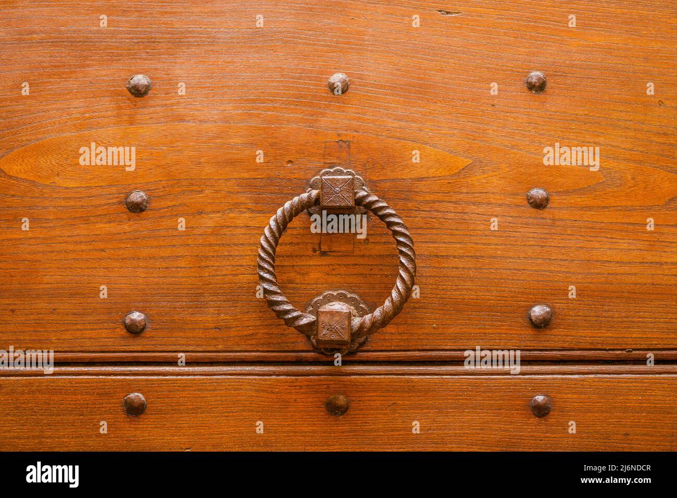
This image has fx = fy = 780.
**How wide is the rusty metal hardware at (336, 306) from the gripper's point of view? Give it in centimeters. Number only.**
14

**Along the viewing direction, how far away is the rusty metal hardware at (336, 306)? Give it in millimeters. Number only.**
744

